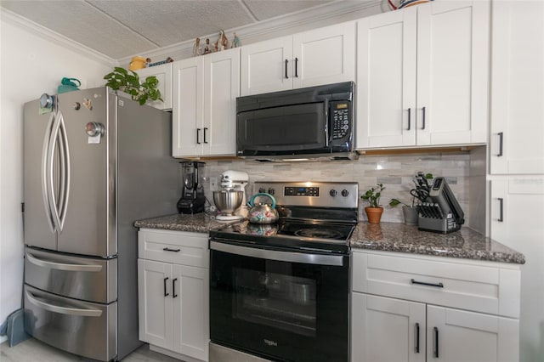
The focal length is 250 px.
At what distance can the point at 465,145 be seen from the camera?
1.38 metres

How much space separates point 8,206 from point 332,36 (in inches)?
106

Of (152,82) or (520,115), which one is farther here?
(152,82)

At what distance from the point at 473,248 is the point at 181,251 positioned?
1580 mm

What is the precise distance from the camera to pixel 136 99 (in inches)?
80.4

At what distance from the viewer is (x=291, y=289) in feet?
4.35

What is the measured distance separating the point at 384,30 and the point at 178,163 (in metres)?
1.80

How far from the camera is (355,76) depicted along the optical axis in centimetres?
156

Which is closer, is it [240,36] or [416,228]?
[416,228]

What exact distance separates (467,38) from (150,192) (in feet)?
7.21

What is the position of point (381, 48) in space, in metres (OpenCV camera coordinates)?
(0.65, -0.79, 1.50)

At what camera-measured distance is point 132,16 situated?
80.4 inches

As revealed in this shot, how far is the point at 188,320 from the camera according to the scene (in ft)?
5.35

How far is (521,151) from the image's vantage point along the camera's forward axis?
4.07ft

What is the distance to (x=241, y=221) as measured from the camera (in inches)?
72.2

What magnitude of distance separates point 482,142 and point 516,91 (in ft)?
0.90

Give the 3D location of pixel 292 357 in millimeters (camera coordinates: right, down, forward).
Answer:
(107, 904, 1298)

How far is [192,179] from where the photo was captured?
2215mm

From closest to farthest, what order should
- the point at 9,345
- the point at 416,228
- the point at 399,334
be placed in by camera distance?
the point at 399,334 < the point at 416,228 < the point at 9,345

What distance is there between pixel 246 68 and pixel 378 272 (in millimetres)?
1563

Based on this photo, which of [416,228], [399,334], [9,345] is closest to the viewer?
[399,334]

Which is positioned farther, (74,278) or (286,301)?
(74,278)

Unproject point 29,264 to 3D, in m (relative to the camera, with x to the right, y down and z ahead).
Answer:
(-1.83, 0.63, 1.91)
